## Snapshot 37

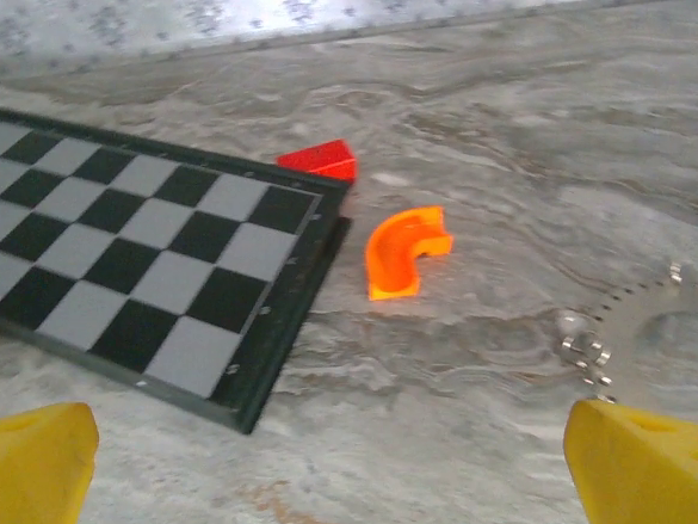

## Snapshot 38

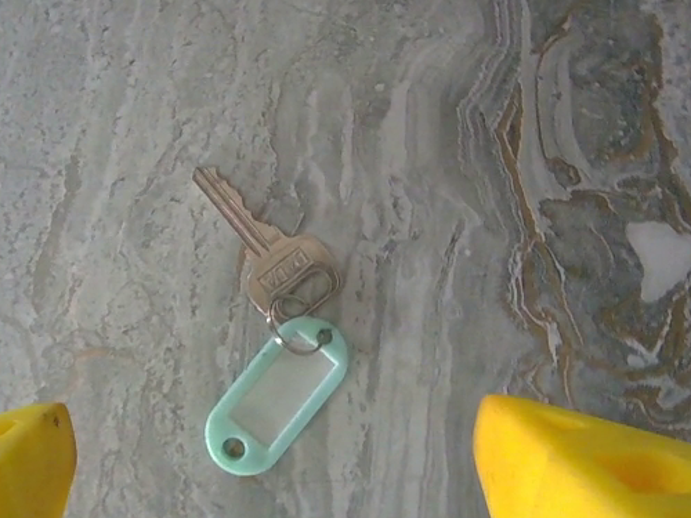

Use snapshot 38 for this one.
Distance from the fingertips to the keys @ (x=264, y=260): 6.5cm.
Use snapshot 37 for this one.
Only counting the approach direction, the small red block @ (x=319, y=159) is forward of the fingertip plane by 30.5cm.
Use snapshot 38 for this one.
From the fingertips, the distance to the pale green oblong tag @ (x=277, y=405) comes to 5.7cm.
